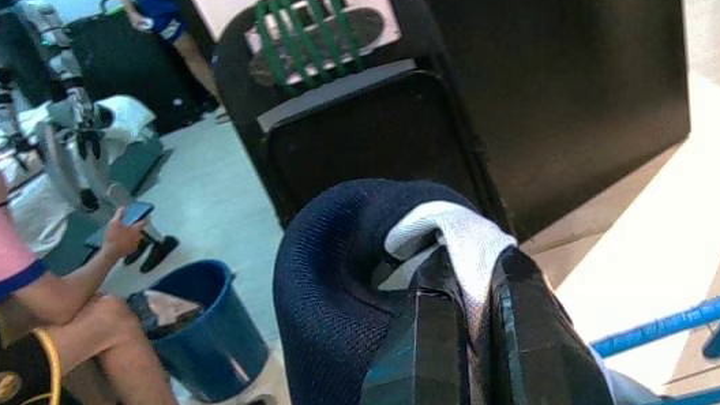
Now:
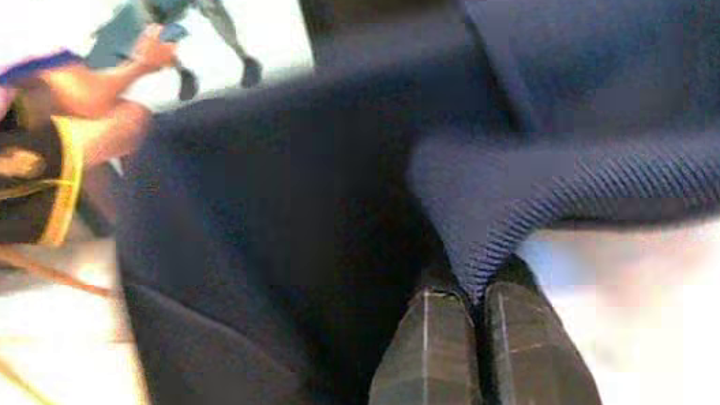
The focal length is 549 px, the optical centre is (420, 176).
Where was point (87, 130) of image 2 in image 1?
[65, 335]
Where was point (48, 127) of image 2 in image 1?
[26, 344]
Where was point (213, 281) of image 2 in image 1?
out of view
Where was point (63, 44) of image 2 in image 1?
[33, 257]
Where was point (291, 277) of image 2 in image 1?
out of view
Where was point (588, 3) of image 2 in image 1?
hidden
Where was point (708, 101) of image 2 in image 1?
out of view
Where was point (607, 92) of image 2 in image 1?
out of view
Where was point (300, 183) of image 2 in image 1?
out of view
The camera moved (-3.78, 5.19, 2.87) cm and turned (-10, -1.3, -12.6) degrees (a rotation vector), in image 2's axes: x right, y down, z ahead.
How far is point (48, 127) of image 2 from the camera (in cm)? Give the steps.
In image 1: (26, 344)
Lens distortion: small
With the camera's turn undone = (26, 344) rotated by (10, 1.3, 12.6) degrees = (38, 159)
Parallax in y = 159 - 127 = 32 px
Pixels from centre = 159 - 176 = -17 px
Depth = (focal length * move down - pixels from centre * move ahead) / parallax = (549 * 5.19 - (-17) * 2.87) / 32 = (2849.31 - (-48.79)) / 32 = 2898.1 / 32 = 90.6 cm
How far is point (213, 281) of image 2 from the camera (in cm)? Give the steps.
In image 1: out of view, so can't triangulate
Estimated depth: about 10.7 cm
